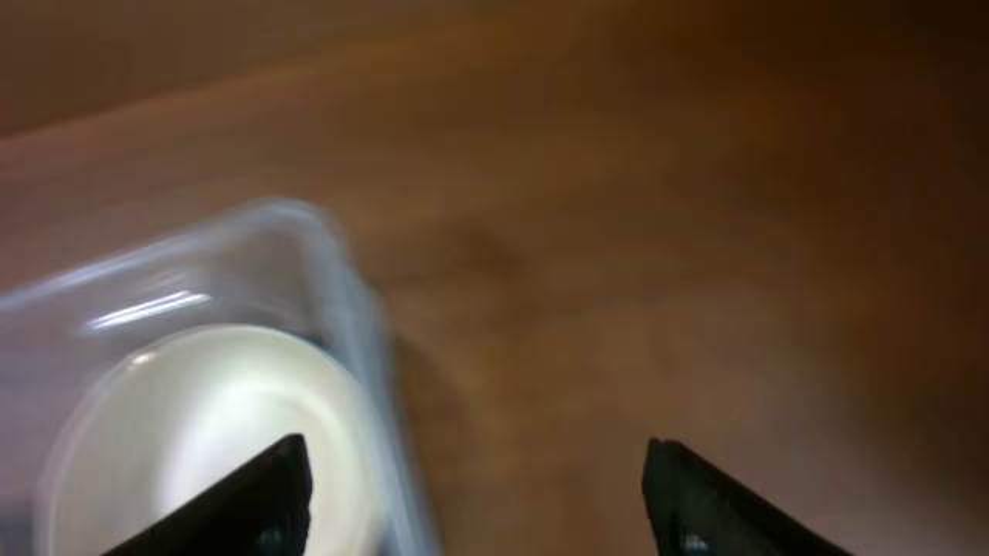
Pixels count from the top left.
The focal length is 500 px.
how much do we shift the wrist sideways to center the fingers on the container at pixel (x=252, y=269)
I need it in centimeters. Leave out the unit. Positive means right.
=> -19.4
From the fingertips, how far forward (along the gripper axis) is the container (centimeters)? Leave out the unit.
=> 29.6
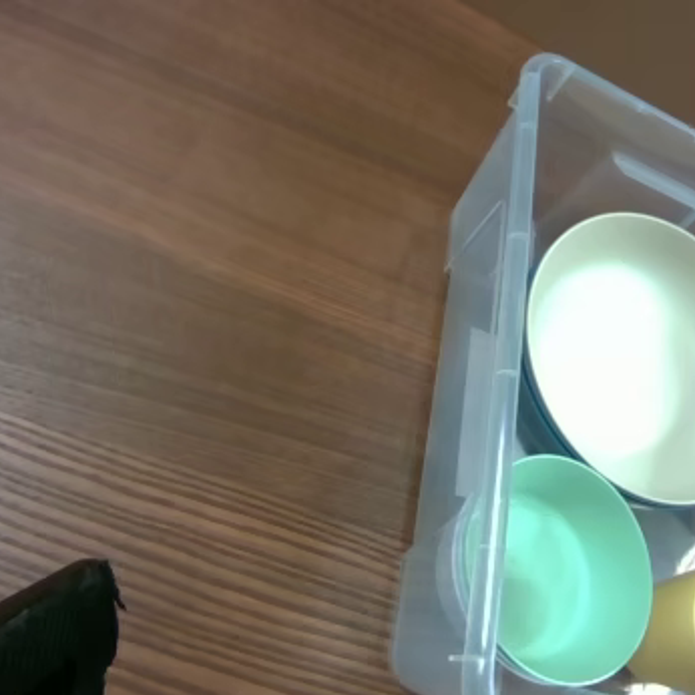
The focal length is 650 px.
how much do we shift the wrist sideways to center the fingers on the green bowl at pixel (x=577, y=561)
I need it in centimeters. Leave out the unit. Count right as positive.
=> 8.9
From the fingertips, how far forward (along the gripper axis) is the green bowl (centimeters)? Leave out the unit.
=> 23.7
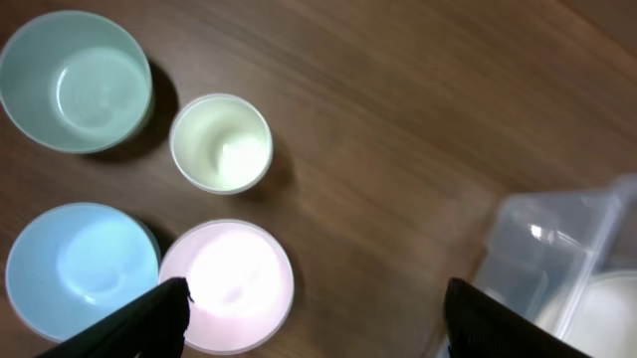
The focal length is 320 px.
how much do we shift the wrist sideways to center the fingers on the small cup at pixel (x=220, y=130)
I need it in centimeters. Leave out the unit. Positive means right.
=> -9.6
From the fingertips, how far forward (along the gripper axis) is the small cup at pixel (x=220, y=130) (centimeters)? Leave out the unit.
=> 23.2
